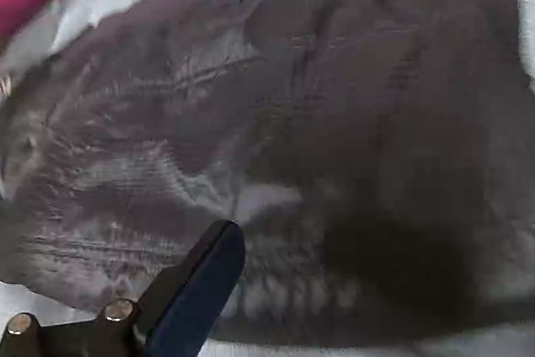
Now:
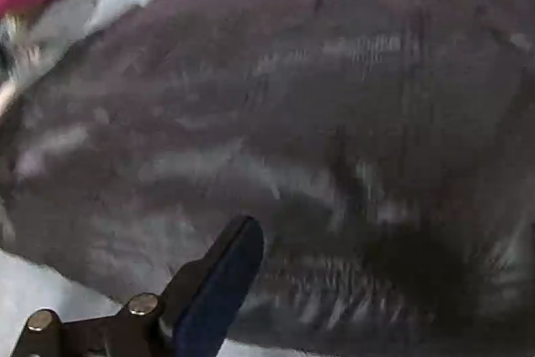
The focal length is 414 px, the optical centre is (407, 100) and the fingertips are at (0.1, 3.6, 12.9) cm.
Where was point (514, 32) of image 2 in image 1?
[425, 9]
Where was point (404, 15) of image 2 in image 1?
[320, 5]
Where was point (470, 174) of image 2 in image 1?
[391, 162]
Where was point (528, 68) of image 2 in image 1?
[438, 44]
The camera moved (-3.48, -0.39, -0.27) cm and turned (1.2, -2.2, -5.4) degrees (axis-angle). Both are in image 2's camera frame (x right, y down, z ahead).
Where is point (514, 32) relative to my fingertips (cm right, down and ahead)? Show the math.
Same point in image 1: (425, 9)
Lens distortion: small
Corrected for the turn = (425, 9) rotated by (-1.2, 2.2, 5.4) degrees = (449, 21)
Disparity in x = 449 - 514 = -65 px
Pixels from centre = 449 - 407 = 42 px
Depth = (focal length × move right - pixels from centre × move ahead) / disparity = (414 × (-3.48) - 42 × (-0.27)) / (-65) = (-1440.72 - (-11.34)) / (-65) = -1429.38 / (-65) = 22.0 cm
Right of the camera ≈ 5.9 cm
Down from the camera ≈ -3.7 cm
Offset = (right, down, depth) - fingertips = (5.9, -3.7, 22.0) - (0.1, 3.6, 12.9) = (5.8, -7.3, 9.1) cm
Between the fingers? no
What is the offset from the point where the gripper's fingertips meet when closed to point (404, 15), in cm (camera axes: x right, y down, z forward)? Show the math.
Same point in image 1: (320, 5)
Lens distortion: small
Corrected for the turn = (320, 5) rotated by (-1.2, 2.2, 5.4) degrees = (346, 8)
Disparity in x = 346 - 404 = -58 px
Pixels from centre = 346 - 407 = -61 px
Depth = (focal length × move right - pixels from centre × move ahead) / disparity = (414 × (-3.48) - (-61) × (-0.27)) / (-58) = (-1440.72 - 16.47) / (-58) = -1457.19 / (-58) = 25.1 cm
Right of the camera = (x - centre x) × depth / focal length = (404 - 407) × 25.1 / 414 = -0.2 cm
Down from the camera = (y - centre y) × depth / focal length = (15 - 100) × 25.1 / 414 = -5.2 cm
Offset = (right, down, depth) - fingertips = (-0.2, -5.2, 25.1) - (0.1, 3.6, 12.9) = (-0.3, -8.8, 12.2) cm
Between the fingers? no
